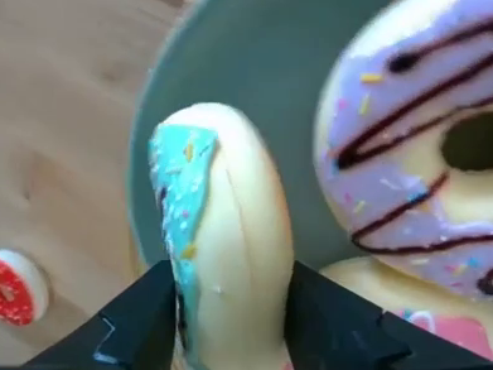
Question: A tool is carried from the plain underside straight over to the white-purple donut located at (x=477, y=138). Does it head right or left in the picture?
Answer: Right.

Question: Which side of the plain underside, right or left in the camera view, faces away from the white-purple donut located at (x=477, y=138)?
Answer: Left.

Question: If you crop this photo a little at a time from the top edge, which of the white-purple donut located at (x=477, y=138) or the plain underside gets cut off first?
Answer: The white-purple donut.

